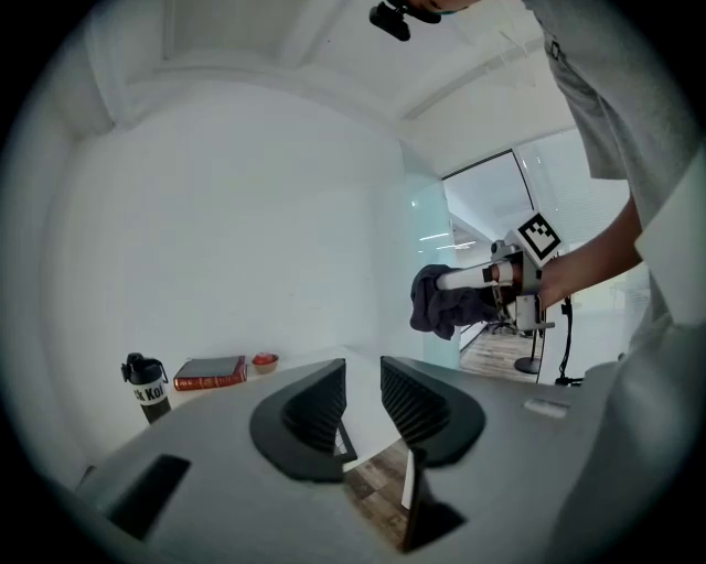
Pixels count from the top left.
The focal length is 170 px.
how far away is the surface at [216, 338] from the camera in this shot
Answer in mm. ~592 mm.
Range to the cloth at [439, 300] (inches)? ~8.8 in.
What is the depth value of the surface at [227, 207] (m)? ~0.649 m.
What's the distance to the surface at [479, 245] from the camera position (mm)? ~2499 mm.
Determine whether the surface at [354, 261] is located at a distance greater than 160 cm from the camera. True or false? False.
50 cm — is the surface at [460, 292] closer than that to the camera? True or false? True.
